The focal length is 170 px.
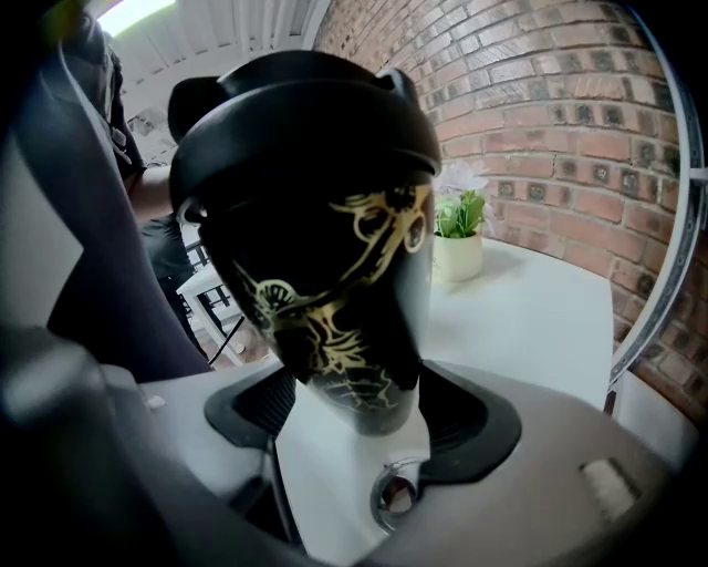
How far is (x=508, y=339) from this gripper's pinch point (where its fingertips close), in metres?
0.198

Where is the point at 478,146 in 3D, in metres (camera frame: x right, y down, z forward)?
(0.335, -0.367, 0.323)

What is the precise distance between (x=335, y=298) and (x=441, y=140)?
2.135ft

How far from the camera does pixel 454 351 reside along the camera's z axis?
0.167m

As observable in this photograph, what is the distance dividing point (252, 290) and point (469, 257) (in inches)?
12.32

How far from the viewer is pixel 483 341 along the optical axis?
0.165m

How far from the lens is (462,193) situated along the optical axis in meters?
0.200

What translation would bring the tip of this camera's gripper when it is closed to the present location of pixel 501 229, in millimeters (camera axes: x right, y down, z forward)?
(411, -193, 262)

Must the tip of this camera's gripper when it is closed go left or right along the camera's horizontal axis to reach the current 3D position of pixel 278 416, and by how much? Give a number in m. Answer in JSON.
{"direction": "left", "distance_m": 0.030}

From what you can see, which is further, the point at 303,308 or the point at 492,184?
the point at 492,184

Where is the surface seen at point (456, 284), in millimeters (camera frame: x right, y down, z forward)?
(177, 7, 271)

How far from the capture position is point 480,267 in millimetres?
276

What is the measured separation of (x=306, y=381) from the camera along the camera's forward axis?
0.192ft

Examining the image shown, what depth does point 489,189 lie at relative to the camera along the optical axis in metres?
0.357

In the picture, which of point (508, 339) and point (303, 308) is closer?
point (303, 308)

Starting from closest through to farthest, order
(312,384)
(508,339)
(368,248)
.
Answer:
(368,248) < (312,384) < (508,339)

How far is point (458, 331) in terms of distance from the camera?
0.189 metres

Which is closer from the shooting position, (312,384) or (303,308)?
(303,308)

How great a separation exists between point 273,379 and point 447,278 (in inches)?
11.75

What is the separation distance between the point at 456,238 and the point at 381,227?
27.2 cm

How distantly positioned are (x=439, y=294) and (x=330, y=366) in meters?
0.257

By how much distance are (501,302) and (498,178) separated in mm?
356

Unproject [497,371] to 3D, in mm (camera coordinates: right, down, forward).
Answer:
(146, 95, 130)

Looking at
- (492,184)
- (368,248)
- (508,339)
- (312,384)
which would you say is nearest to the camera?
(368,248)

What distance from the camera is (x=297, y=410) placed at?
0.144m

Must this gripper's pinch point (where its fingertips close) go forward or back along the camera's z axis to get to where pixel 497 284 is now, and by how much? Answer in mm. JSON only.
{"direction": "forward", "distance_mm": 137}

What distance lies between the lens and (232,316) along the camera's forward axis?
171.5cm
